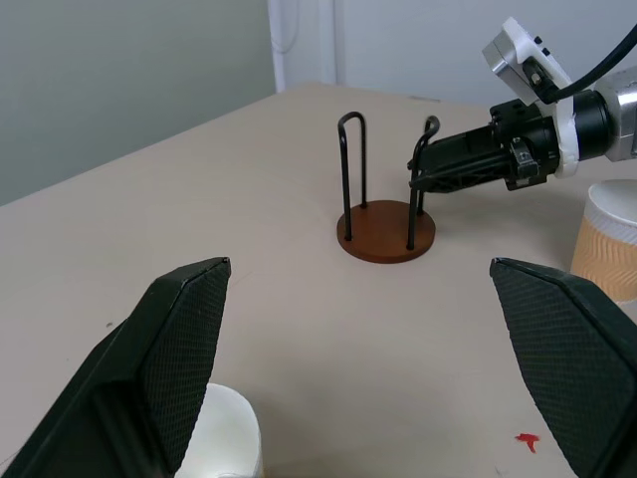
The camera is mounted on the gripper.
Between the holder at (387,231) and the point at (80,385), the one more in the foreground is the point at (80,385).
